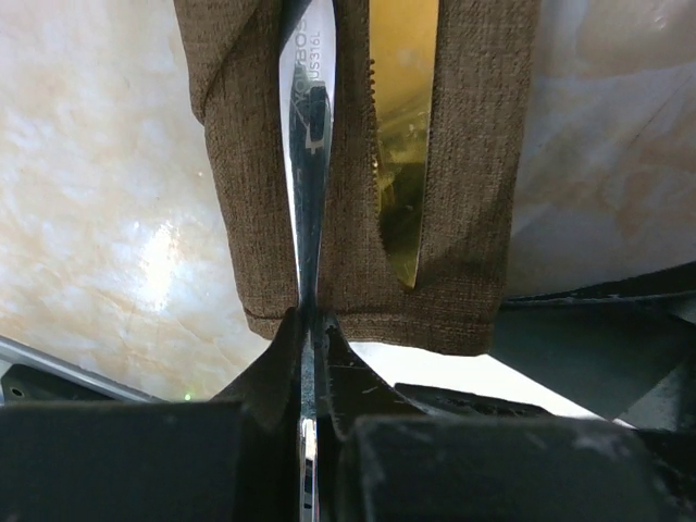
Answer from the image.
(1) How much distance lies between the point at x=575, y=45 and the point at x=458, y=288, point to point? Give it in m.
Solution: ~0.071 meters.
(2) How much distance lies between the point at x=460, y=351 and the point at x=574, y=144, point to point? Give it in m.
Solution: ~0.071 meters.
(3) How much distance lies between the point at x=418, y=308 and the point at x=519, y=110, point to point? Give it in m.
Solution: ~0.066 meters.
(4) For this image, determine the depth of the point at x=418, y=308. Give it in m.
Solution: ~0.153 meters.
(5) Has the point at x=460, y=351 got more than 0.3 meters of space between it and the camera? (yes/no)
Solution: No.
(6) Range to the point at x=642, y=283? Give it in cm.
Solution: ~14.4 centimeters.
